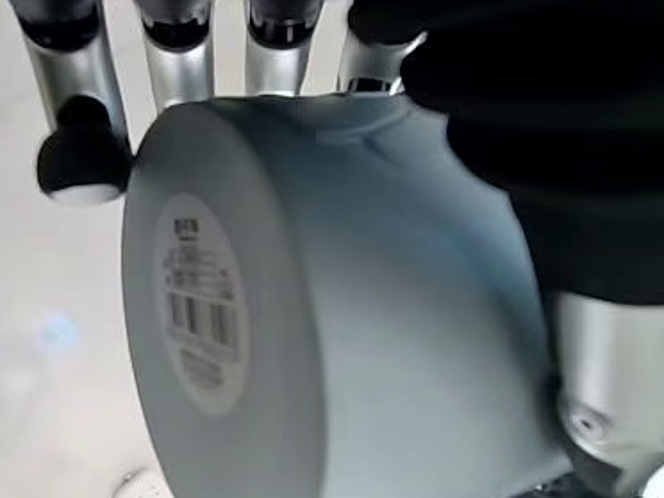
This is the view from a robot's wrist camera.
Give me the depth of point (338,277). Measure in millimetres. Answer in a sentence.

Point (338,277) sits 81 mm from the camera.

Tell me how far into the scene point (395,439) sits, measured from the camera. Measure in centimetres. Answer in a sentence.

Seen from the camera, point (395,439) lies at a depth of 8.7 cm.

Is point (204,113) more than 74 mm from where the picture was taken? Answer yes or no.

Yes

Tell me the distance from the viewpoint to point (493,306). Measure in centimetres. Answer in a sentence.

The distance between the lens and point (493,306) is 8.9 cm.

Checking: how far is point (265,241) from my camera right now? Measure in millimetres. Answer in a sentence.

The range from the camera to point (265,241) is 86 mm.

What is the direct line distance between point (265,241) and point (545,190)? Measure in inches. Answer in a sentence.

In the real scene, point (265,241) and point (545,190) are separated by 1.6 in, point to point.

